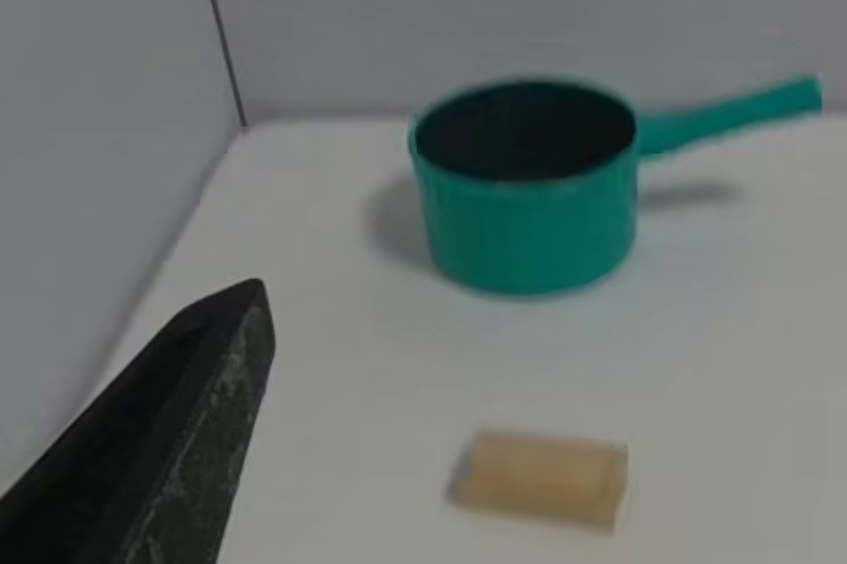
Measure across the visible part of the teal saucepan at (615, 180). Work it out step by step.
Actual size ≈ 8.8 cm
Opposite edges: (615, 97), (617, 266)
Apparent size = √((617 - 615)² + (266 - 97)²) = 169 px
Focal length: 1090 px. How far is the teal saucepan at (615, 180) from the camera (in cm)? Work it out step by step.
Distance = focal length · actual size / apparent size = 1090 · 8.8 / 169 = 56.8 cm
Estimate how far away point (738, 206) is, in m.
0.578
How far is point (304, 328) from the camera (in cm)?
51.6
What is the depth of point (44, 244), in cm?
45.8
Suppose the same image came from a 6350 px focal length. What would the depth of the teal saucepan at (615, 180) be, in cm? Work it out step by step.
Distance = focal length · actual size / apparent size = 6350 · 8.8 / 169 = 330.7 cm
